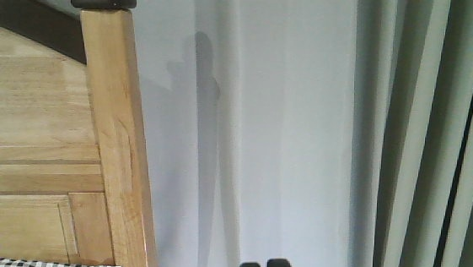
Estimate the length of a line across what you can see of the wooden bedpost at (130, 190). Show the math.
Real span ≈ 7.4 cm
Endpoints: (105, 193), (149, 188)
Span in pixels = √((149 - 105)² + (193 - 188)²) = 44 px
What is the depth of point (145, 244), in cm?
75.3
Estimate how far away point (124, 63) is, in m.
0.639
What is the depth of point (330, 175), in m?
0.825
